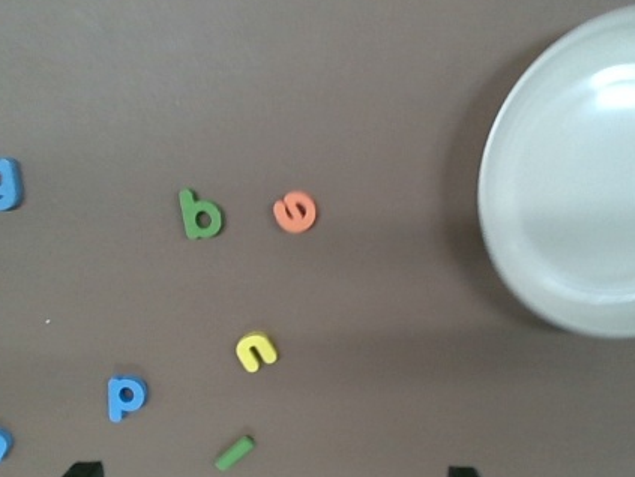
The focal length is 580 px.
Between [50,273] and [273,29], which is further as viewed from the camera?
[50,273]

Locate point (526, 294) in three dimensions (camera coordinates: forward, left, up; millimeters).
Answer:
(370, -134, -36)

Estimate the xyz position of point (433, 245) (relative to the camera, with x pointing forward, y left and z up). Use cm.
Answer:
(38.6, -7.6, -0.5)

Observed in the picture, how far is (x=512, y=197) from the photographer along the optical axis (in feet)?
1.214

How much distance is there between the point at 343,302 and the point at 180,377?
0.415 feet

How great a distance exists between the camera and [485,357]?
40.1cm

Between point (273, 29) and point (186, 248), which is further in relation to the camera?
point (186, 248)

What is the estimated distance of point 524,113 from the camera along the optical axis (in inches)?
14.15

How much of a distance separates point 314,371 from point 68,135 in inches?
8.88

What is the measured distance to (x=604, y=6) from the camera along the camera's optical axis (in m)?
0.356

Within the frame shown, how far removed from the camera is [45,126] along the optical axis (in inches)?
14.67

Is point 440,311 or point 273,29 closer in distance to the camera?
point 273,29

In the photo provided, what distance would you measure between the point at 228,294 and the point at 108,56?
16.9cm

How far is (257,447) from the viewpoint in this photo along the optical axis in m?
0.416

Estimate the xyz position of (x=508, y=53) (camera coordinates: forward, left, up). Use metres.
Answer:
(0.362, -0.117, 0.114)

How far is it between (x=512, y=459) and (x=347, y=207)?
223 millimetres

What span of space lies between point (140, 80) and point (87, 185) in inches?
2.99

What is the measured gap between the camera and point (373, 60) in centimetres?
36.3

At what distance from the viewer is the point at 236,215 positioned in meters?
0.383

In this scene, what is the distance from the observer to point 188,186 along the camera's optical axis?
1.245 ft

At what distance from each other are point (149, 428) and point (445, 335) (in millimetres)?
222
